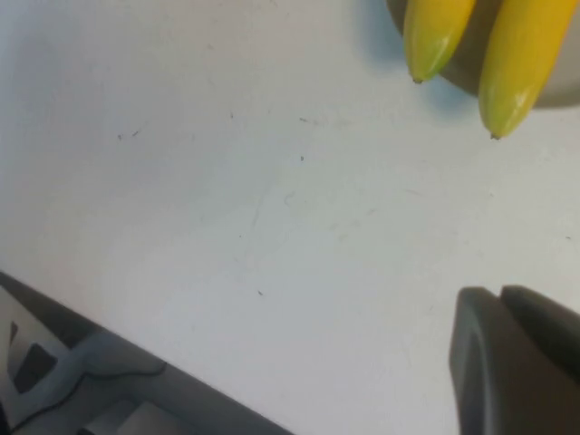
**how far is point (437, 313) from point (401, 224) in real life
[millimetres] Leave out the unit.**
59

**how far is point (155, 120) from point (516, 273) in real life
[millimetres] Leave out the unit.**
253

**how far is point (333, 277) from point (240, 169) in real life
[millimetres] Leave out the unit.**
94

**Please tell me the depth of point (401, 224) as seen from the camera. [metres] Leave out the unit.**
0.344

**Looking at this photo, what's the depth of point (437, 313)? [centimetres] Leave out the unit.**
34.0

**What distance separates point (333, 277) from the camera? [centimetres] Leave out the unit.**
35.4

